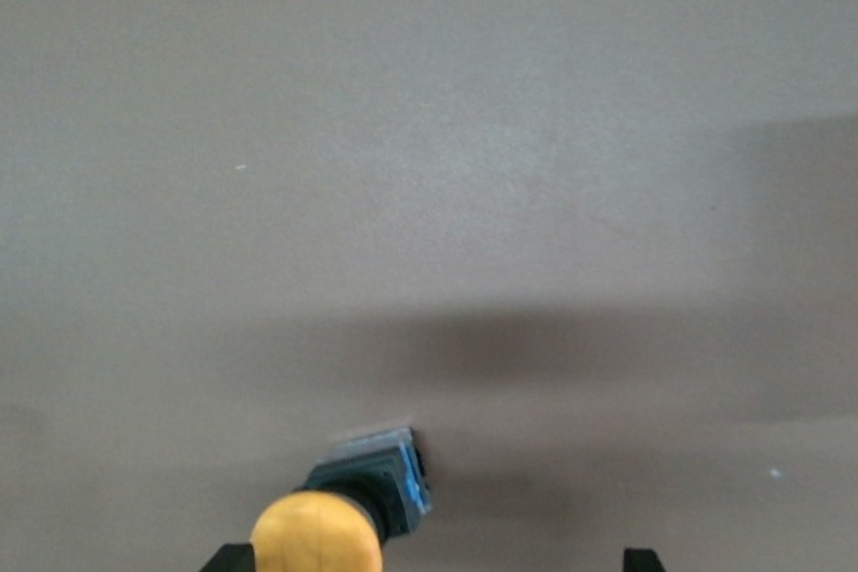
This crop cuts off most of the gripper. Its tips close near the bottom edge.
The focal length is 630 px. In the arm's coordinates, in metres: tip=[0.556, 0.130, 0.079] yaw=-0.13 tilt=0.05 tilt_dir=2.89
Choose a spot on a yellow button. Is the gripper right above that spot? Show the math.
Yellow button: pixel (315, 543)
Going straight down, the gripper lands at: (468, 465)
Offset right in the image ≈ -0.037 m
Offset up in the image ≈ 0.003 m
Image right, in the arm's axes = (cos(yaw), sin(yaw)) = (cos(-0.13), sin(-0.13)) = (0.992, -0.130)
Image up, in the arm's axes = (-sin(yaw), cos(yaw)) = (0.130, 0.992)
Move = offset right × image right + offset up × image up = -0.037 × (0.992, -0.130) + 0.003 × (0.130, 0.992) = (-0.036, 0.008) m
Target = tip + move = (0.556, 0.130) + (-0.036, 0.008) = (0.520, 0.138) m
Length of the move = √((-0.036)² + 0.008²) = 0.037 m
Lined up (within 0.02 m)? 0.037 ≥ 0.02, so no
